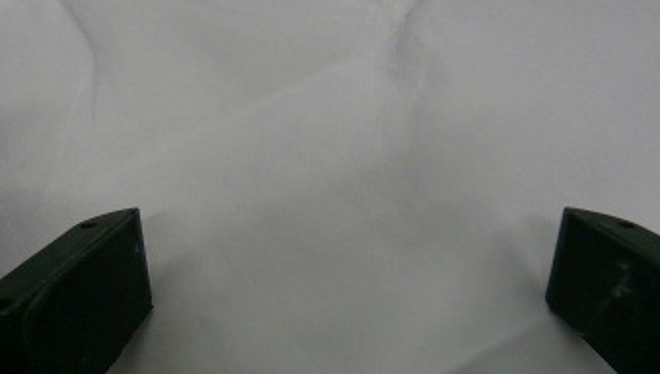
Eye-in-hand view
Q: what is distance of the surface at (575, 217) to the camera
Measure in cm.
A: 7.8
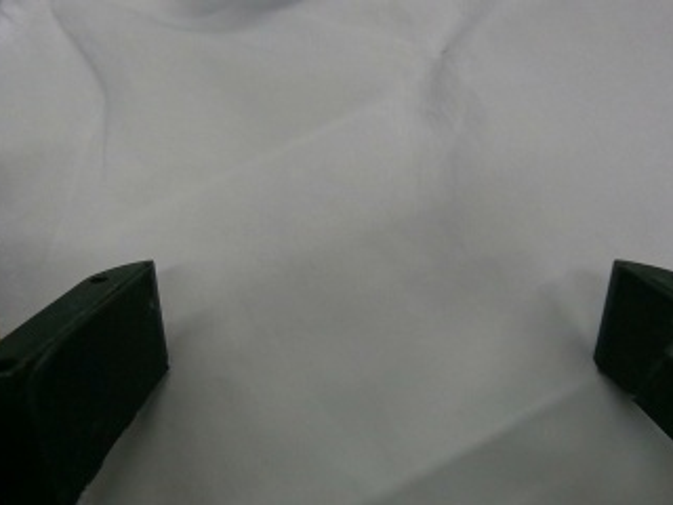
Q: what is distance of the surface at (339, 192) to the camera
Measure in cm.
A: 11.4
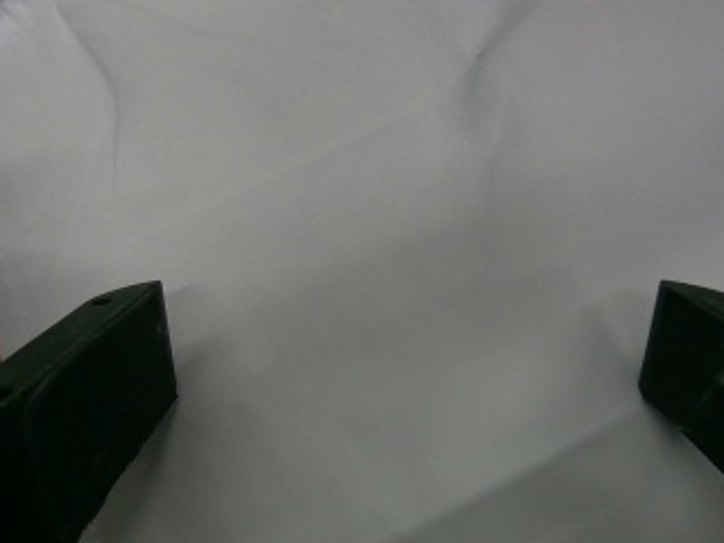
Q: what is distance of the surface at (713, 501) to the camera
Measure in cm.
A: 8.7
